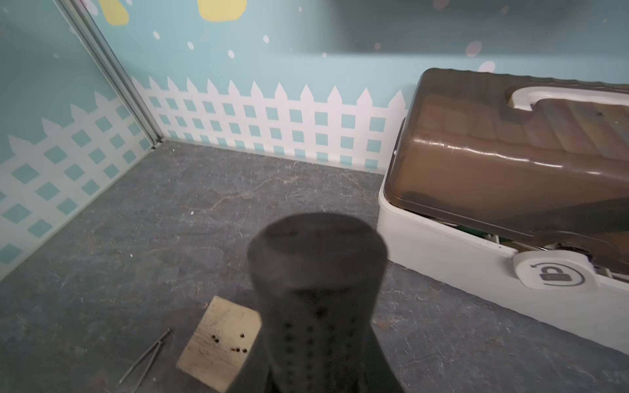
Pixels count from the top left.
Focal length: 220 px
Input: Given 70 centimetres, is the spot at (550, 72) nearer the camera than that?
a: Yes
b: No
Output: a: Yes
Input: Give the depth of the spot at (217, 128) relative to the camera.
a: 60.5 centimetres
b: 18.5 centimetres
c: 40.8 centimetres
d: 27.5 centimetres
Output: a: 60.5 centimetres
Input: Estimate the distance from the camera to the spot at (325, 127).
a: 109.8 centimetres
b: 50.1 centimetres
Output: b: 50.1 centimetres
